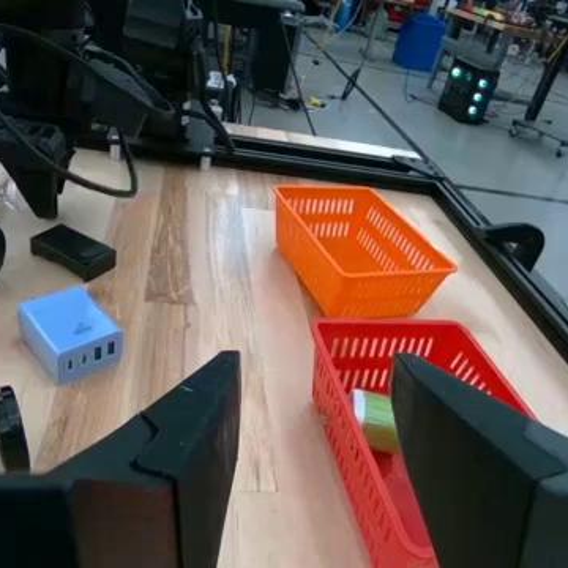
Which would be more likely to stick out past the edges of a small coaster if placed on it, the blue block seen at <73, 338> or the orange basket seen at <396, 276>? Return JSON. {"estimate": "the orange basket"}
Where, left or right, would the orange basket seen at <396, 276> be in a top-bottom flipped copy of the picture? Return JSON. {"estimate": "right"}
If you read the photo like a line of English text, does the orange basket seen at <396, 276> come after or before the middle? Return JSON. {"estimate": "after"}
Tapping the blue block seen at <73, 338> on its right edge sends it which way, toward the centre or away from the centre of the image? Return JSON. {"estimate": "away from the centre"}
Which side of the image has the blue block seen at <73, 338> in it, left or right? Return JSON. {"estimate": "left"}
Which would take fewer copies to span the length of a table: the blue block seen at <73, 338> or the orange basket seen at <396, 276>? Return JSON. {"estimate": "the orange basket"}
